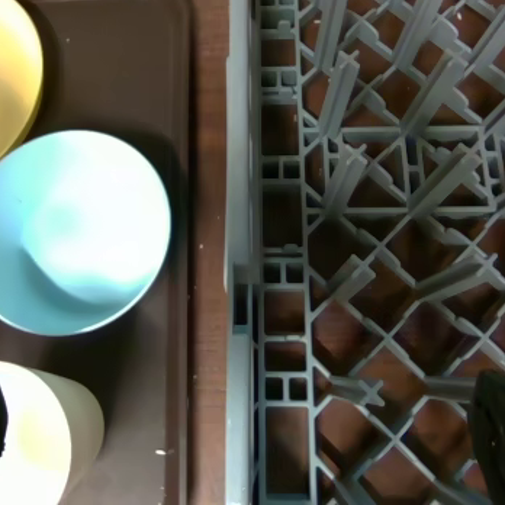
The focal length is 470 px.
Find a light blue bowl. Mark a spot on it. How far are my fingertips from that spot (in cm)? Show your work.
Where the fingertips would meet: at (226, 414), depth ≈ 9.5 cm
Light blue bowl: at (66, 234), depth ≈ 30.5 cm
Forward = object depth - fingertip depth = 30.5 - 9.5 = 21.0 cm
Right of the fingertips ≈ -10.5 cm
Down from the fingertips ≈ -4.0 cm
Straight-line distance = √(forward² + right² + down²) = √(21.0² + (-10.5)² + (-4.0)²) = 23.8 cm
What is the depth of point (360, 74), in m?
0.321
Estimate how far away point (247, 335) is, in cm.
19.6
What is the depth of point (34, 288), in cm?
28.9
